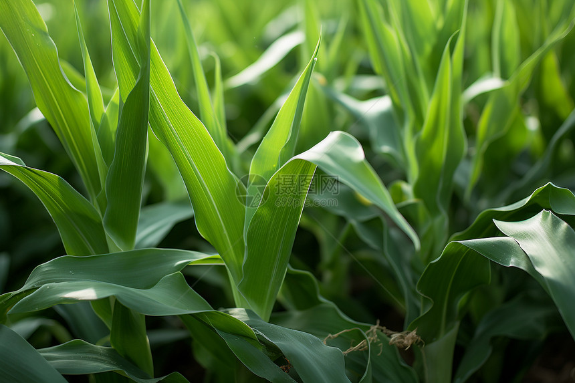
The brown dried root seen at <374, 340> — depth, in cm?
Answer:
91
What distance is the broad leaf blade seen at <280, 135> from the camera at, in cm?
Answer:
86
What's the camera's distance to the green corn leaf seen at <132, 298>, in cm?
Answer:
77
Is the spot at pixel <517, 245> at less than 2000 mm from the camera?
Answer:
yes
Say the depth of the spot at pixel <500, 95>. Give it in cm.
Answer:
109
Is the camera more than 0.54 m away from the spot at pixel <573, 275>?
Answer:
yes
